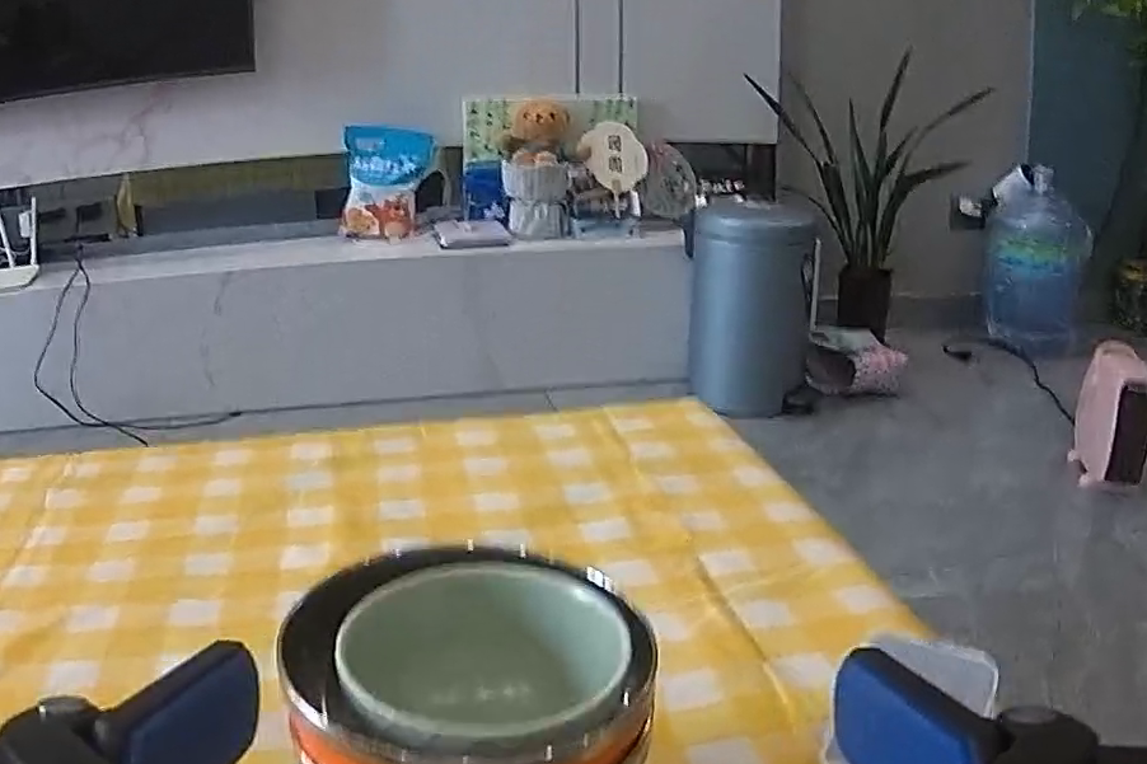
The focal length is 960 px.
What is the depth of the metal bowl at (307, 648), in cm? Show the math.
Real size ≈ 11.6 cm
Opposite edges: (281, 678), (655, 648)
Size in the image = √((655 - 281)² + (678 - 648)²) = 375 px
Distance = focal length · real size / size in the image = 960 · 11.6 / 375 = 29.7 cm
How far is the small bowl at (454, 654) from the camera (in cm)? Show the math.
Real size ≈ 9.3 cm
Opposite edges: (338, 674), (629, 633)
Size in the image = √((629 - 338)² + (674 - 633)²) = 294 px
Distance = focal length · real size / size in the image = 960 · 9.3 / 294 = 30.4 cm
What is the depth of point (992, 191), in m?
2.185
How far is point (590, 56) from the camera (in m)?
1.909
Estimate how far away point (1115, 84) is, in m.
2.106
